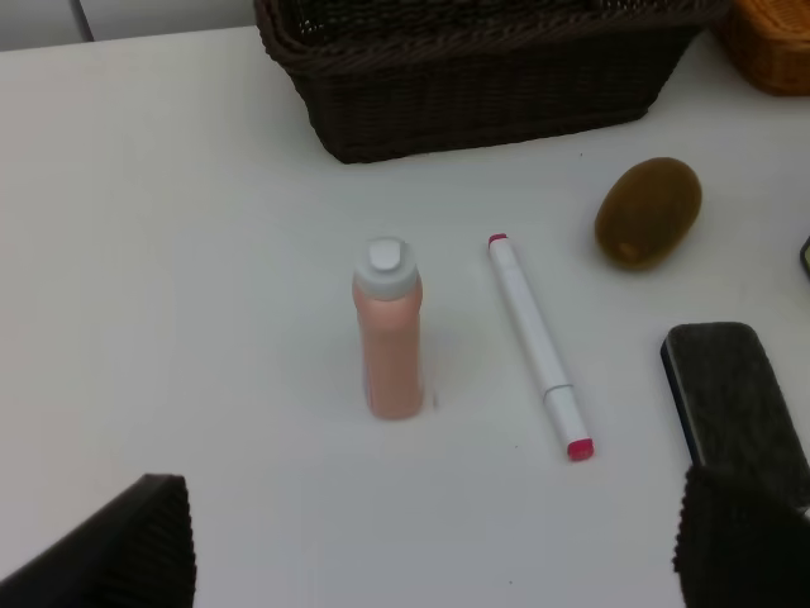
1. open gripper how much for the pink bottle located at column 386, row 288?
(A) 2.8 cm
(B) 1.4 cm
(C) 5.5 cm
(A)
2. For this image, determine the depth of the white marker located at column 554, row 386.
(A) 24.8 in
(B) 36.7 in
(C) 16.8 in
(C)
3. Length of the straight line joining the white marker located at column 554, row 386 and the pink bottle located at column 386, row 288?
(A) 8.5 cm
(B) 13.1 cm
(B)
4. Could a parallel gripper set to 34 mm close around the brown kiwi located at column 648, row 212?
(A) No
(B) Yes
(A)
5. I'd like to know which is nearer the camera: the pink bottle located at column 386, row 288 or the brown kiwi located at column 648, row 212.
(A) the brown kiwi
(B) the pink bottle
(B)
